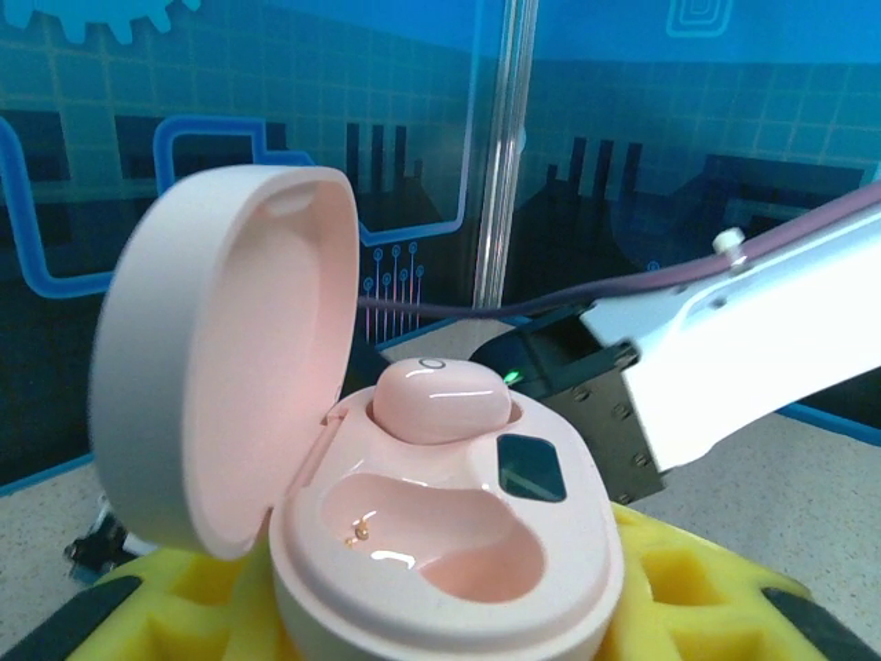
[INFO] less depth (the lid vs the earbud): The lid
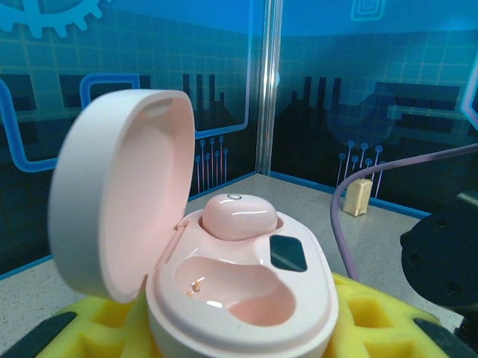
[INFO] less depth (the pinkish earbud vs the lid at 101,239): The lid
